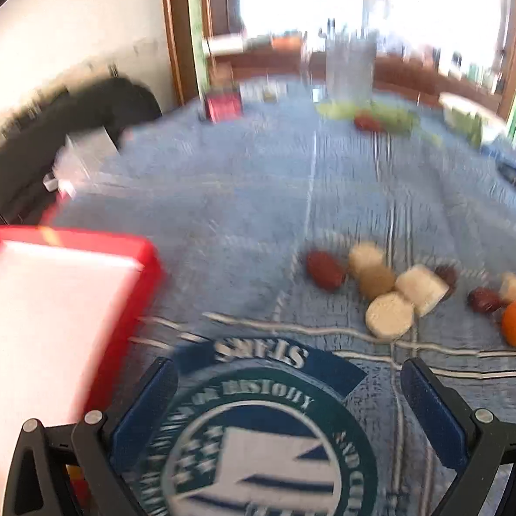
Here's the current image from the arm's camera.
**Question:** How wide does the dark fruit at (325,271) measure? Use a full sentence.
**Answer:** The real-world width of the dark fruit at (325,271) is close to 0.019 meters.

**Question:** How far from the dark fruit at (325,271) is the pale textured fruit at (390,314)? Use a full sentence.
**Answer:** The actual distance between the pale textured fruit at (390,314) and the dark fruit at (325,271) is close to 0.045 meters.

**Question:** Guess the length of the dark fruit at (325,271). Use a full sentence.
**Answer:** In the real world, the longest dimension of the dark fruit at (325,271) is about 0.028 meters.

**Question:** Tell me how far into the scene the pale textured fruit at (390,314) sits, measured from the camera. Use a full sentence.
**Answer:** From the lens, the pale textured fruit at (390,314) is about 0.137 meters away.

